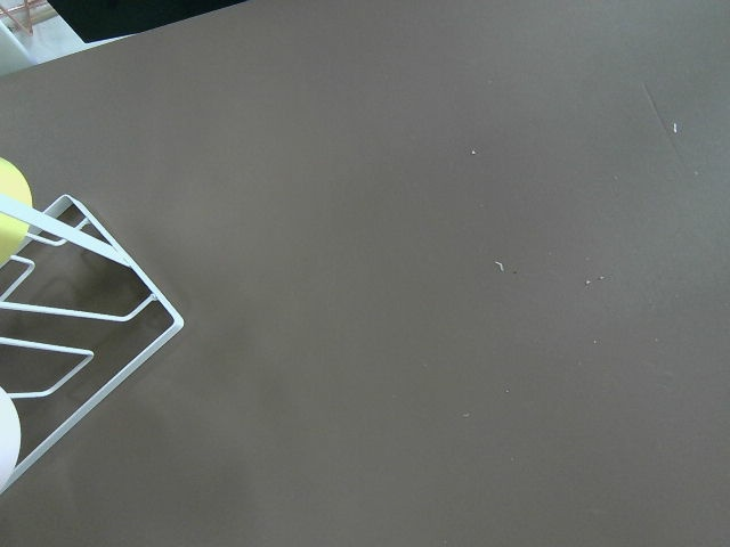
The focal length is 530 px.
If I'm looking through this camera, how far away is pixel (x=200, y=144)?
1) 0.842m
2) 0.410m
2)
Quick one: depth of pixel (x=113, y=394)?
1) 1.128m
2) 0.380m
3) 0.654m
2)
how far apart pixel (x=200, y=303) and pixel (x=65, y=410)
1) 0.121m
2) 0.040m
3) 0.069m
1)
